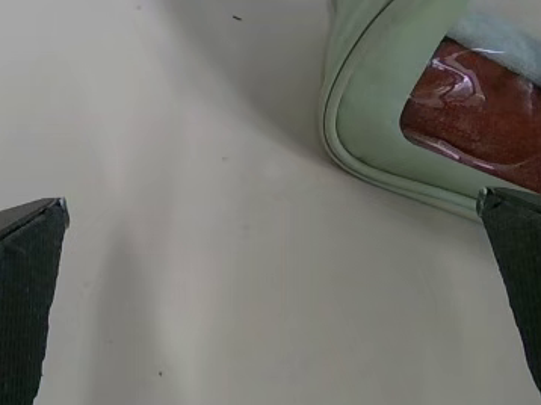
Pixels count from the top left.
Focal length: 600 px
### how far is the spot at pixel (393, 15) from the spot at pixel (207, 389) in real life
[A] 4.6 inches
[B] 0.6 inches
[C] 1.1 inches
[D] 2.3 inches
A

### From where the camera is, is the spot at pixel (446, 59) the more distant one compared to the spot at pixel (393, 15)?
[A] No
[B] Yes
B

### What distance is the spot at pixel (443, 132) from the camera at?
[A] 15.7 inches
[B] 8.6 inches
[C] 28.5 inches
B

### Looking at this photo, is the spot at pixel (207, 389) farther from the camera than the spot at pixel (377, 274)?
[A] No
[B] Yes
A

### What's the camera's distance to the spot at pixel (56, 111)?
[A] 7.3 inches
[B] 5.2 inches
A

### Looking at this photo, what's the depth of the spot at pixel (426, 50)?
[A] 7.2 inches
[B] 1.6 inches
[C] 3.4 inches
A

